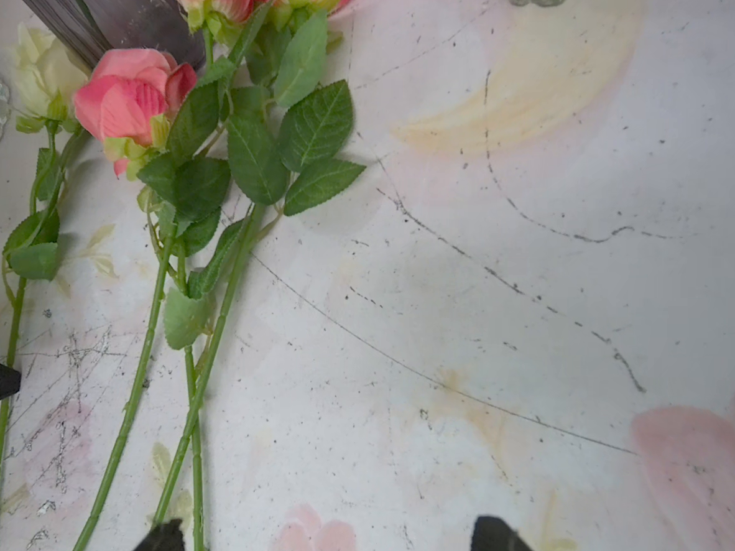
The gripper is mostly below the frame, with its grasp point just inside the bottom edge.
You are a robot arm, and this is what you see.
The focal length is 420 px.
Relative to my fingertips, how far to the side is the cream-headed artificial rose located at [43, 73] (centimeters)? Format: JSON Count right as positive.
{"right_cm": -19.6}
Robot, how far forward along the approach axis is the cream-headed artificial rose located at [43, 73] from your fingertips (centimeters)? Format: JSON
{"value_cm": 25.9}
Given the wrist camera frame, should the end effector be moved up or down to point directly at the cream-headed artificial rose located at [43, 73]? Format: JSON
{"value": "up"}
